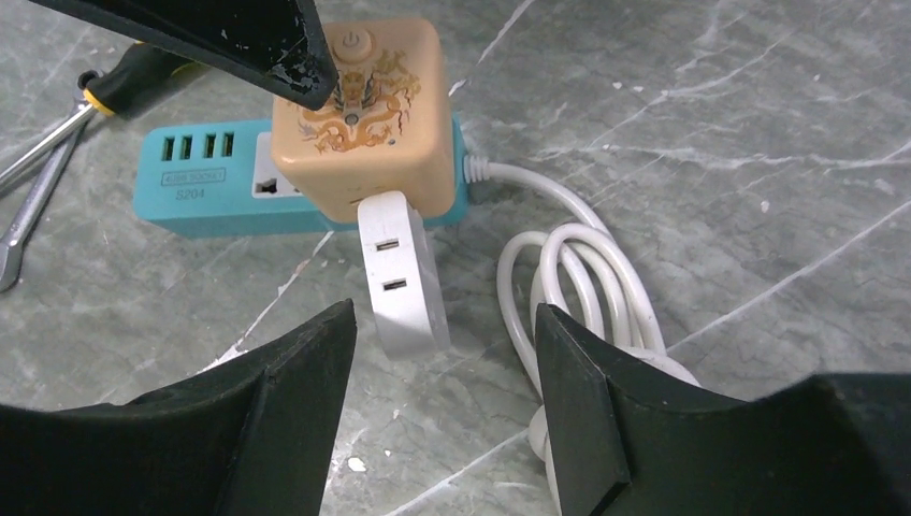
On a mirror-reversed display of this view, which side of the blue power strip would the white plug at [400, 262] show up on, right or left?
Answer:
Left.
To bring the beige plug at [365, 147] toward the blue power strip, should the gripper drag it leftward in the image?
Answer:
Yes.
With fake shallow focus locked on the nearest part of the scene, which of the white plug at [400, 262] or the blue power strip would look crisper?
Answer:
The white plug.
